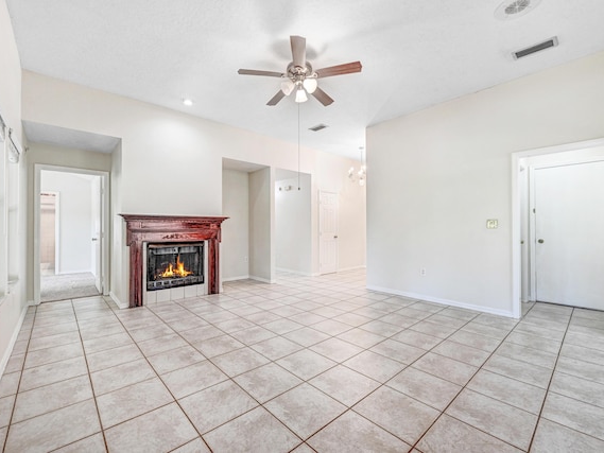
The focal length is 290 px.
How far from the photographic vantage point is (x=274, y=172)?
6.38 metres

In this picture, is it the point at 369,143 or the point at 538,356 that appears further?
the point at 369,143

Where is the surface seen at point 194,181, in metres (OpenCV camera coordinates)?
(-1.89, -0.78, 5.00)

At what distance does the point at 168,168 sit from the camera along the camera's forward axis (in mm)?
4680

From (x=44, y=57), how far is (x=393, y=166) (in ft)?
16.9

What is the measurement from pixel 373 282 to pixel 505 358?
2858 mm

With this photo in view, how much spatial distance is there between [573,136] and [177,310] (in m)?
5.51

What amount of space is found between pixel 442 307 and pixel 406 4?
3865 millimetres

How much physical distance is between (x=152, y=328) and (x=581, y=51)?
580cm

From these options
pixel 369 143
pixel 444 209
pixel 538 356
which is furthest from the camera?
pixel 369 143

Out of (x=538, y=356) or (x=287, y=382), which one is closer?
(x=287, y=382)

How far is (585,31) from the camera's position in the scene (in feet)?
9.90

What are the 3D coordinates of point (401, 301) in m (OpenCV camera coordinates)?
(1.60, 1.22, 4.76)

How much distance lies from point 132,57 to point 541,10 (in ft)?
13.7

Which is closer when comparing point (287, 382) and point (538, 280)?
point (287, 382)

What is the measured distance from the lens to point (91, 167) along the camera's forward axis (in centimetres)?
487

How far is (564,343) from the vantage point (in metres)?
3.13

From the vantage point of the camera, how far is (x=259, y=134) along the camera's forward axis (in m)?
5.96

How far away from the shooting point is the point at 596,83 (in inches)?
134

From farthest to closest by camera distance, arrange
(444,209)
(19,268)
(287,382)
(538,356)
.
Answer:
(444,209)
(19,268)
(538,356)
(287,382)

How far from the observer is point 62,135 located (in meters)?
4.03

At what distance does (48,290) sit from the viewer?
5315 millimetres

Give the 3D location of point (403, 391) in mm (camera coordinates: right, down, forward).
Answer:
(742, 1215, 2166)
